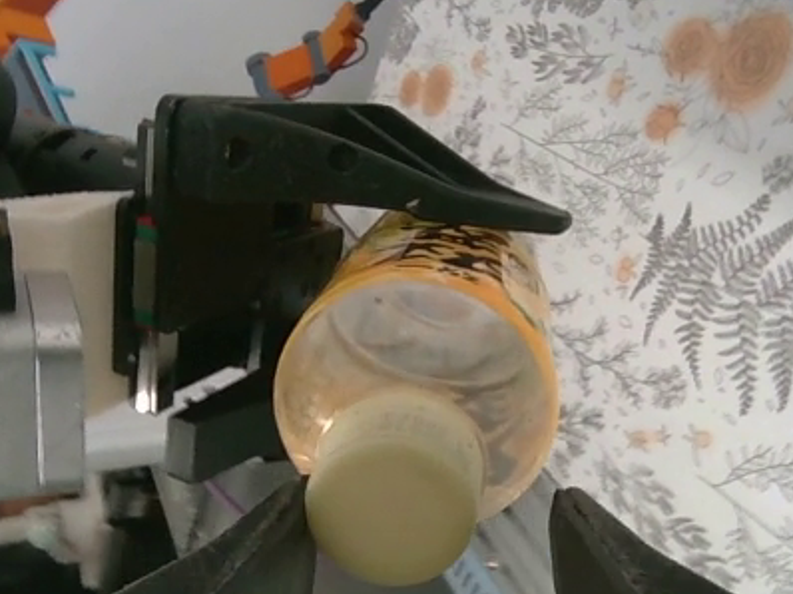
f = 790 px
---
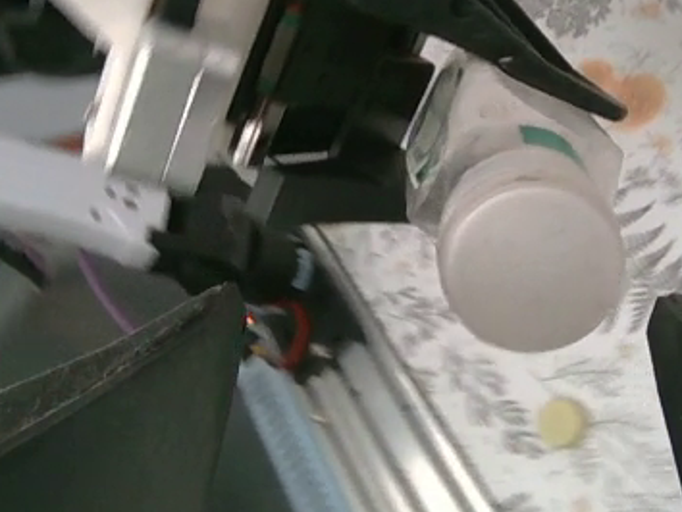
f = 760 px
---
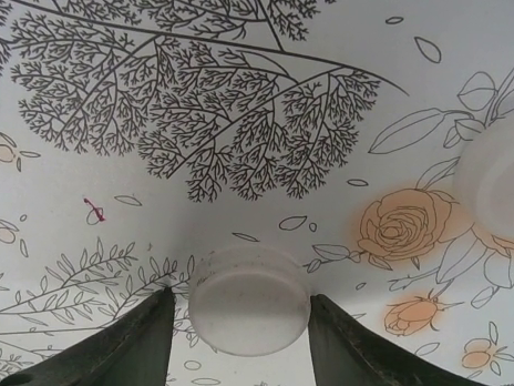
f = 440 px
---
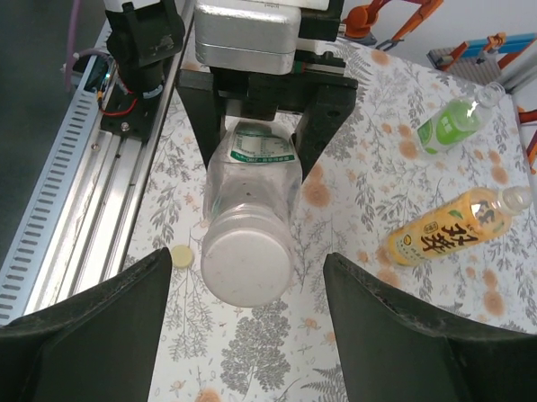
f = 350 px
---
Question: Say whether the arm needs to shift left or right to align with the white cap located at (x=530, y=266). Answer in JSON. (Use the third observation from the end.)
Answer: {"estimate": "right"}

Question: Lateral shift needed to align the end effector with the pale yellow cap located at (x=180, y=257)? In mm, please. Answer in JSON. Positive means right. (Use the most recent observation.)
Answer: {"right_mm": -93}

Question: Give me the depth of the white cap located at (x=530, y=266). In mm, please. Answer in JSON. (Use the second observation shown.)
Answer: {"estimate_mm": 158}

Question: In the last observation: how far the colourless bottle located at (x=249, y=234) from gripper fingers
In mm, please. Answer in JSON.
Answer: {"estimate_mm": 14}

